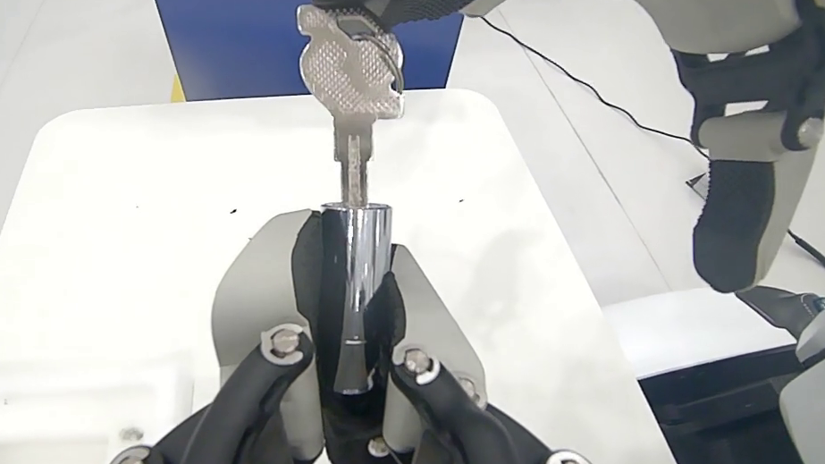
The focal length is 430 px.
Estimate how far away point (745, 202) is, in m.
0.112
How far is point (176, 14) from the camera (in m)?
0.544
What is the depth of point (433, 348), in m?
0.093
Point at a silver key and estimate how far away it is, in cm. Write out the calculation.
Location: (348, 63)
Opposite edges: (348, 10), (359, 207)
Apparent span = √((359 − 348)² + (207 − 10)²) = 197 px
Real span ≈ 4.9 cm
Distance = focal length × real span ÷ apparent span = 430 × 4.9 ÷ 197 = 10.7 cm
